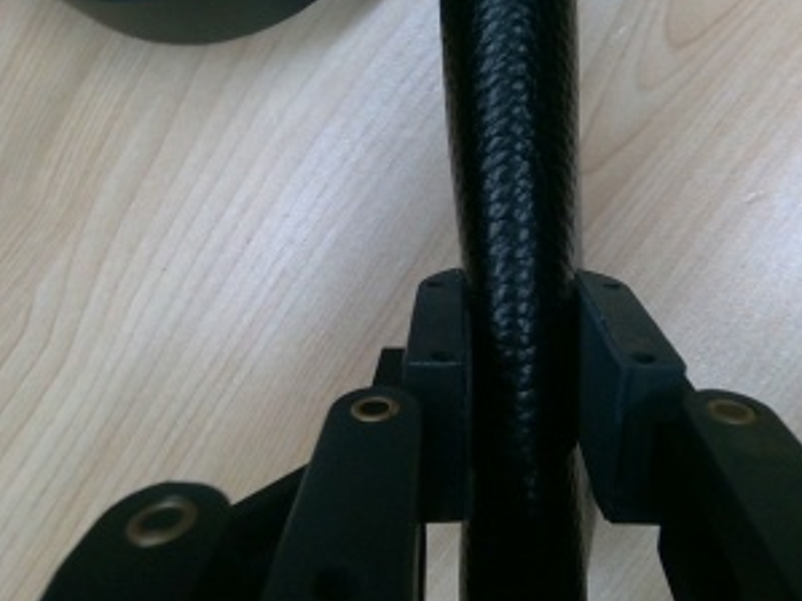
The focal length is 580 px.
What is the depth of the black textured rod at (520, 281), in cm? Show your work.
True span ≈ 1.7 cm
Edge pixels: (467, 284), (571, 280)
Apparent span = √((571 - 467)² + (284 - 280)²) = 104 px
Distance = focal length · true span / apparent span = 580 · 1.7 / 104 = 9.5 cm
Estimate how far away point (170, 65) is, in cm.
19.1
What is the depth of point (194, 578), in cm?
5.0
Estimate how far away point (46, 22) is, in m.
0.20
